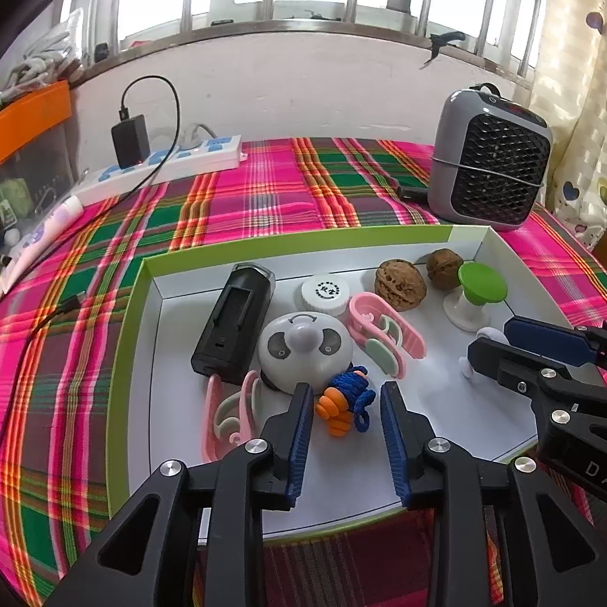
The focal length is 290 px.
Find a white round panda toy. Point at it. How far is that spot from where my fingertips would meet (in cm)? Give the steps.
Where the fingertips would meet: at (344, 392), depth: about 13.1 cm
White round panda toy: at (300, 346), depth: about 12.6 cm
Forward = object depth - fingertip depth = 12.6 - 13.1 = -0.5 cm
Right of the fingertips: about -2.0 cm
Down from the fingertips: about -2.2 cm
Total distance = sqrt(forward^2 + right^2 + down^2) = sqrt((-0.5)^2 + (-2.0)^2 + (-2.2)^2) = 3.0 cm
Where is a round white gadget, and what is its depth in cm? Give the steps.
Location: (326, 293)
Edges: (301, 289), (349, 298)
Size in pixels = sqrt((349 - 301)^2 + (298 - 289)^2) = 49 px
Real size: about 2.6 cm
Depth = focal length * real size / size in pixels = 290 * 2.6 / 49 = 15.4 cm
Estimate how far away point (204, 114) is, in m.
0.358
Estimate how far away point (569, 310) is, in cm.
20.0
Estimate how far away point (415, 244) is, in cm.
18.9
